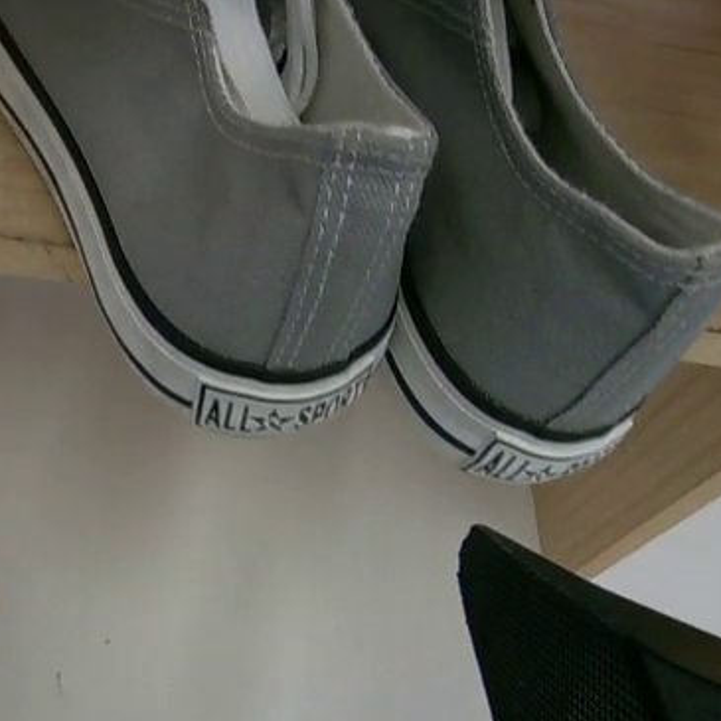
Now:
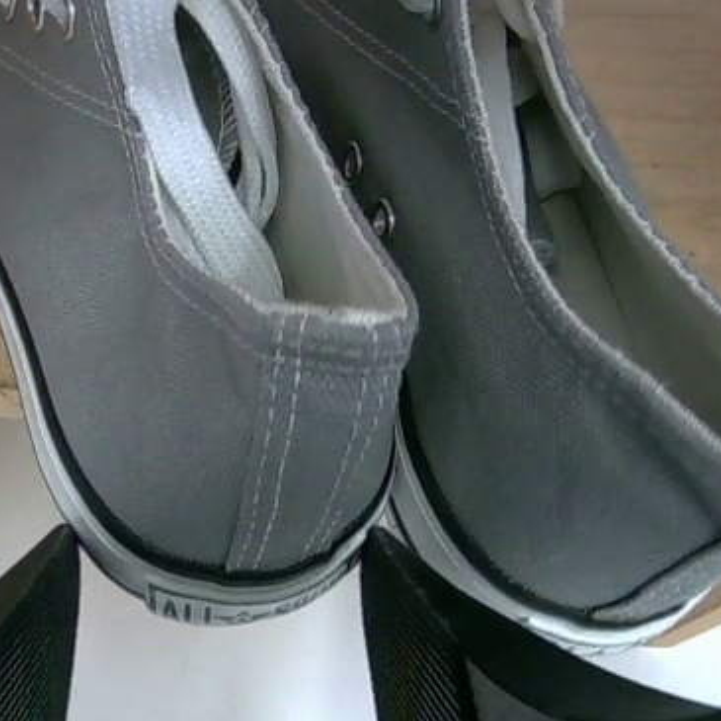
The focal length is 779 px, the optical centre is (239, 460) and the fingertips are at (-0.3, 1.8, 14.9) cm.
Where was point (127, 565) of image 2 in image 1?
[182, 370]
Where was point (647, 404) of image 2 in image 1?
[604, 225]
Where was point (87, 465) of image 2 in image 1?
[151, 286]
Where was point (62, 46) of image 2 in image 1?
out of view
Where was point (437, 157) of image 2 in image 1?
[447, 67]
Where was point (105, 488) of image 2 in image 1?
[167, 303]
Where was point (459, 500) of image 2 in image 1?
[448, 333]
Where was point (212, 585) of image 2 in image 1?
[253, 382]
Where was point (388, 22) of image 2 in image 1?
out of view
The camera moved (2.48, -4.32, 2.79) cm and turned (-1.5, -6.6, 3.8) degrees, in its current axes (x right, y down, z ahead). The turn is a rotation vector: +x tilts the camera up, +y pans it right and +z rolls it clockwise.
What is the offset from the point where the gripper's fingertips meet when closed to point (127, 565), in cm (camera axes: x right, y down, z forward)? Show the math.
Match in image 1: (182, 370)
Lens distortion: small
Corrected for the turn = (182, 370) rotated by (1.5, 6.6, -3.8) degrees = (265, 350)
Parallax in y = 350 - 565 = -215 px
Pixels from centre = 350 - 460 = -110 px
Depth = (focal length * move down - pixels from centre * move ahead) / parallax = (779 * (-4.32) - (-110) * 2.79) / (-215) = (-3365.28 - (-306.9)) / (-215) = -3058.38 / (-215) = 14.2 cm
Right of the camera = (x - centre x) * depth / focal length = (127 - 239) * 14.2 / 779 = -2.0 cm
Down from the camera = (y - centre y) * depth / focal length = (565 - 460) * 14.2 / 779 = 1.9 cm
Offset = (right, down, depth) - fingertips = (-2.0, 1.9, 14.2) - (-0.3, 1.8, 14.9) = (-1.7, 0.1, -0.7) cm
If I closed now, would that point be between the fingertips? yes
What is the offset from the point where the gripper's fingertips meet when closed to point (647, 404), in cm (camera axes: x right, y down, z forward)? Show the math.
Match in image 1: (604, 225)
Lens distortion: small
Corrected for the turn = (604, 225) rotated by (1.5, 6.6, -3.8) degrees = (705, 158)
Parallax in y = 158 - 404 = -246 px
Pixels from centre = 158 - 460 = -302 px
Depth = (focal length * move down - pixels from centre * move ahead) / parallax = (779 * (-4.32) - (-302) * 2.79) / (-246) = (-3365.28 - (-842.58)) / (-246) = -2522.7 / (-246) = 10.3 cm
Right of the camera = (x - centre x) * depth / focal length = (647 - 239) * 10.3 / 779 = 5.4 cm
Down from the camera = (y - centre y) * depth / focal length = (404 - 460) * 10.3 / 779 = -0.7 cm
Offset = (right, down, depth) - fingertips = (5.4, -0.7, 10.3) - (-0.3, 1.8, 14.9) = (5.7, -2.5, -4.6) cm
If I closed now, would that point be between the fingertips? no
